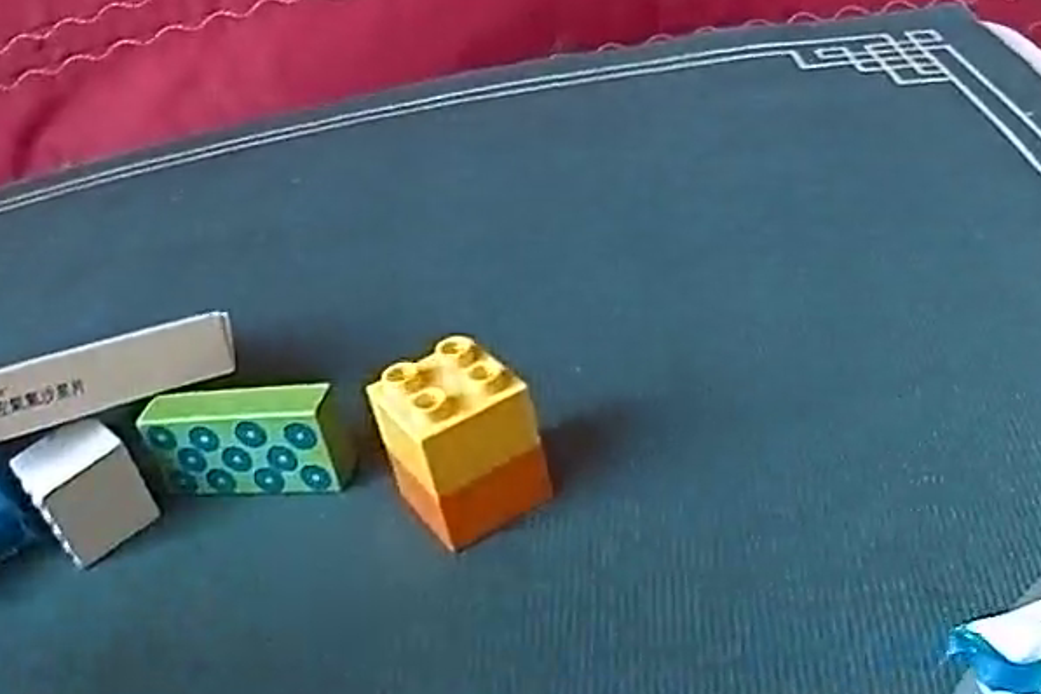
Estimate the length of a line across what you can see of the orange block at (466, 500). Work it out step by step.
Actual size ~ 3.8 cm
Edge pixels: (409, 508), (551, 489)
Apparent size = sqrt((551 - 409)**2 + (508 - 489)**2) = 143 px
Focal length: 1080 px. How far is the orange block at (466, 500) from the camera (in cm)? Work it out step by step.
Depth = focal length * actual size / apparent size = 1080 * 3.8 / 143 = 28.7 cm
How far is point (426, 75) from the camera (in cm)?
60.0
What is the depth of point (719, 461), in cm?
28.7
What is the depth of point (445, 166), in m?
0.47
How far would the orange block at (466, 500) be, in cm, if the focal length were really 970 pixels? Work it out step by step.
Depth = focal length * actual size / apparent size = 970 * 3.8 / 143 = 25.8 cm
